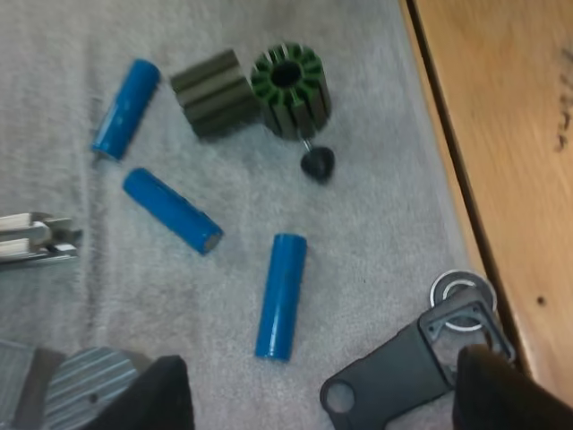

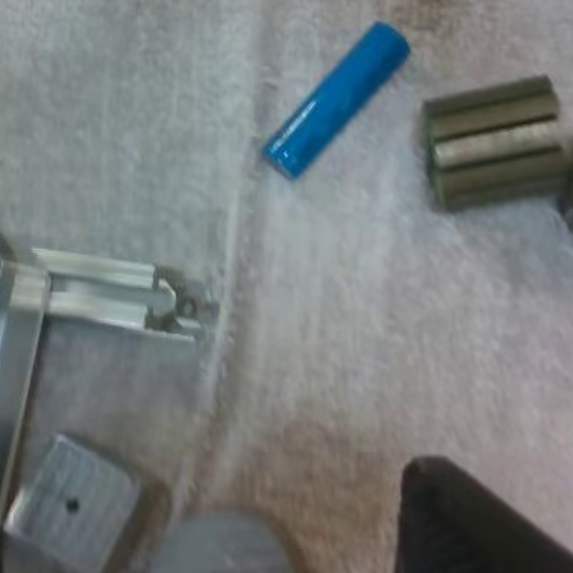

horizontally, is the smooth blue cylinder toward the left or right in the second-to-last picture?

left

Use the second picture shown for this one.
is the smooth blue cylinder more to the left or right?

right

